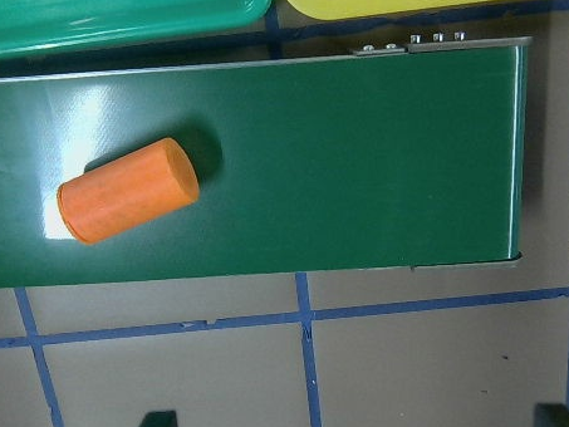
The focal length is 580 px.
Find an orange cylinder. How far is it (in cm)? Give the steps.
Pixel: (151, 181)
Edges: (63, 218), (191, 165)
Size in the image = sqrt((191 - 63)**2 + (218 - 165)**2) = 139 px
Real size ~ 9.0 cm
Distance = focal length * real size / size in the image = 580 * 9.0 / 139 = 37.6 cm
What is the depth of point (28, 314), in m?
0.518
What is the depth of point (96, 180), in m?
0.382
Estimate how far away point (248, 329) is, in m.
0.522
